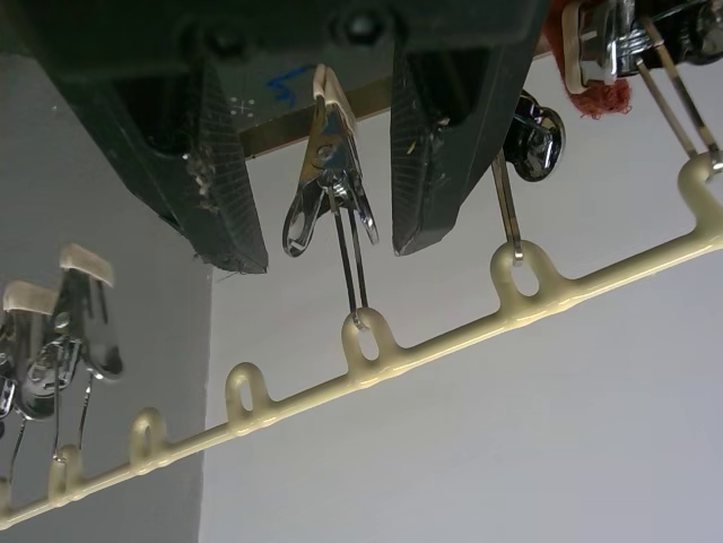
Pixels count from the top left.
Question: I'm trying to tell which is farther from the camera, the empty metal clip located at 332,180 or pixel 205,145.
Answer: The empty metal clip located at 332,180.

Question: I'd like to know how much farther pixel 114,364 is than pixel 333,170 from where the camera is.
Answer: 1.7 inches.

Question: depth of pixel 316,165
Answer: 5.2 inches.

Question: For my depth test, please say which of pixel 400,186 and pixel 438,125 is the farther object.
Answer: Pixel 400,186.

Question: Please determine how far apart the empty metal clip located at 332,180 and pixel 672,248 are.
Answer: 3.5 inches.

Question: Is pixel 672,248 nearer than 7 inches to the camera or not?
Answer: Yes.

